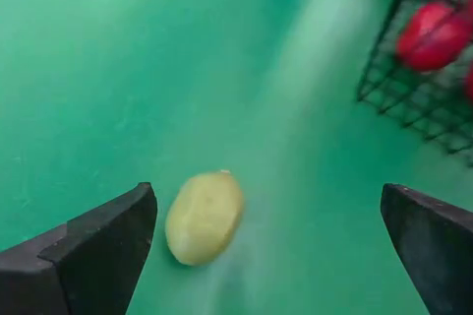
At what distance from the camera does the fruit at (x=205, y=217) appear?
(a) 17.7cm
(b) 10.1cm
a
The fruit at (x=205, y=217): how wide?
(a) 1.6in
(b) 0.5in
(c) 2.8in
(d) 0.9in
a
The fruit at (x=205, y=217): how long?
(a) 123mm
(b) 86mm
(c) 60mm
c
